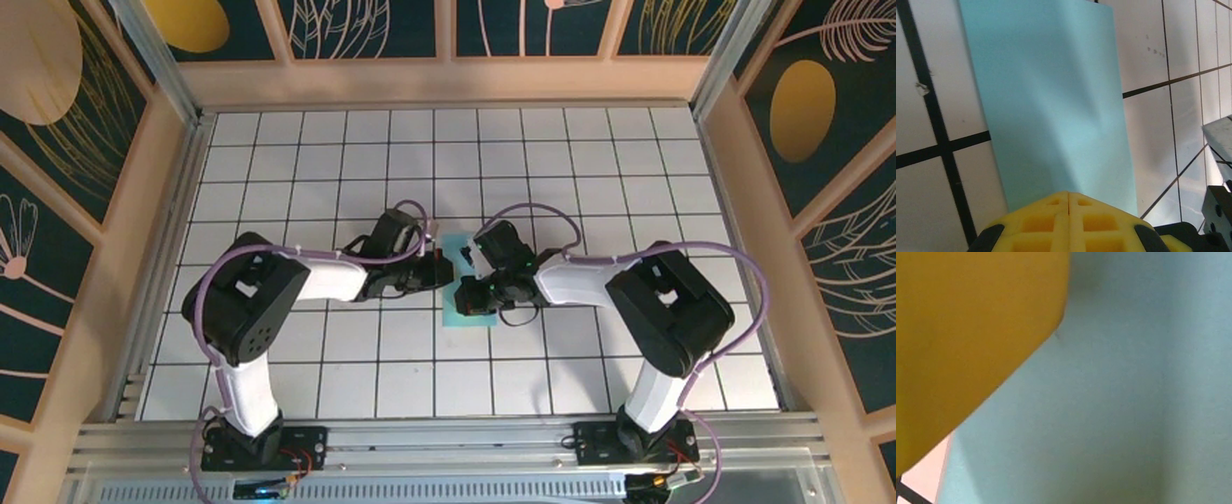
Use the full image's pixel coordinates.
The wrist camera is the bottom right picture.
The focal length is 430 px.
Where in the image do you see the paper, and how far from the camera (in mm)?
(1210, 368), 73 mm

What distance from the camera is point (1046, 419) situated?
0.087m

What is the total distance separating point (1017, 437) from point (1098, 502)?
22 millimetres

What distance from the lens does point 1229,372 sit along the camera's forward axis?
71mm

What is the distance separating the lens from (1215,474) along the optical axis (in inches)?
2.89

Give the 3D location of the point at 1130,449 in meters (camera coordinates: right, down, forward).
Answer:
(0.012, 0.013, 0.079)

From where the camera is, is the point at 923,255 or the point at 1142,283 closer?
the point at 923,255

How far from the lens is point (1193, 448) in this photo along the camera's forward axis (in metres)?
0.075

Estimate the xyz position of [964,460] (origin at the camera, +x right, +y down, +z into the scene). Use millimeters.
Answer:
(-23, 19, 97)

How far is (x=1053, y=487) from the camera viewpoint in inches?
3.43

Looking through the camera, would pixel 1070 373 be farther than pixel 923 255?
Yes

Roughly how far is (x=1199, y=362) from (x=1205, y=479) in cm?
2.0

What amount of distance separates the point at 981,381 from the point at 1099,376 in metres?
0.032

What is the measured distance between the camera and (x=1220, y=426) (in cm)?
7.2

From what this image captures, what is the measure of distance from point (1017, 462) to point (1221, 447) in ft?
0.133

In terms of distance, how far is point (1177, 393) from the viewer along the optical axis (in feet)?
0.246

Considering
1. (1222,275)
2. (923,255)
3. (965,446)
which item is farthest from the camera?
(965,446)

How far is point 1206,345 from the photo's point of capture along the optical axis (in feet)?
0.238
